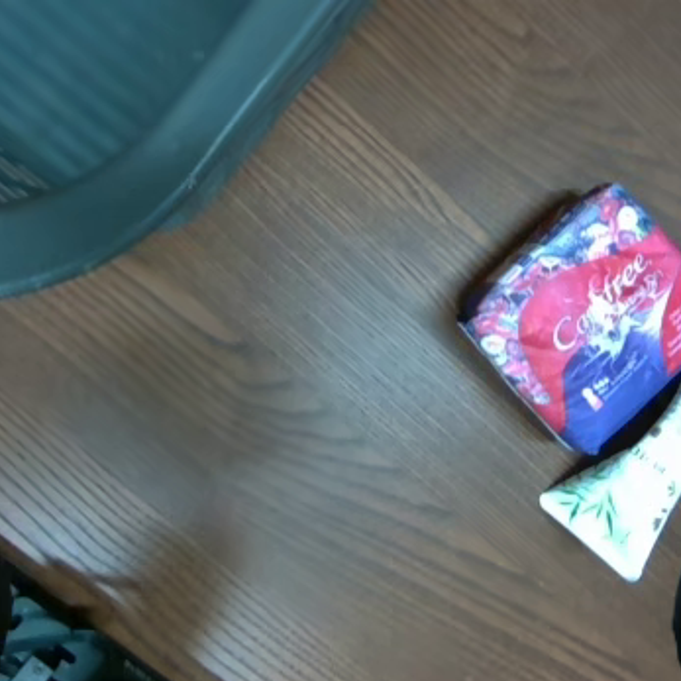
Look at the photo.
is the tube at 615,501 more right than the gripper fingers Yes.
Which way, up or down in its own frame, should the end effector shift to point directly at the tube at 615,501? Down.
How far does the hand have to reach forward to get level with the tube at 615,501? Approx. 25.0cm.
